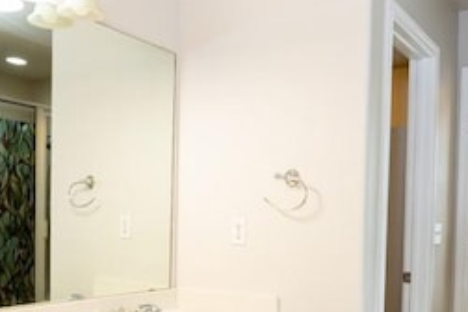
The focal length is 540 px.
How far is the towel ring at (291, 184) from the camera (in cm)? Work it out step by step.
Endpoints: (297, 169), (279, 211)
True size ≈ 18.7 cm
Size in the image = sqrt((297 - 279)^2 + (211 - 169)^2) = 46 px
Distance = focal length * true size / size in the image = 540 * 18.7 / 46 = 219.5 cm
